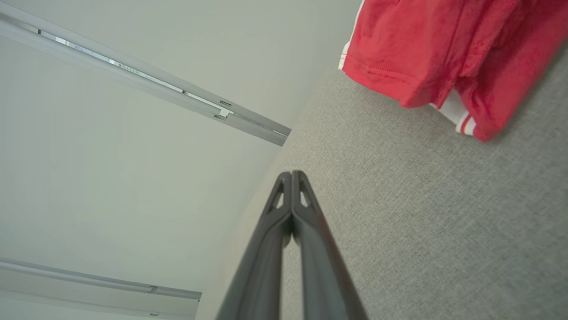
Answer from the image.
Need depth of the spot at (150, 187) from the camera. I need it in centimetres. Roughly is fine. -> Roughly 71 centimetres from the viewpoint.
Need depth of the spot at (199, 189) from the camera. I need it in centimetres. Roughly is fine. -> Roughly 74 centimetres from the viewpoint.
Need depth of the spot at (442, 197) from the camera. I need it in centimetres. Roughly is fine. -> Roughly 15 centimetres from the viewpoint.
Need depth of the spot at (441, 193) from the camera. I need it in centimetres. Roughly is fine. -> Roughly 15 centimetres from the viewpoint.
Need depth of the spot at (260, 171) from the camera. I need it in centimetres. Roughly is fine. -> Roughly 75 centimetres from the viewpoint.
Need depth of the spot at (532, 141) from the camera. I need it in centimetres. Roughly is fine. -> Roughly 12 centimetres from the viewpoint.
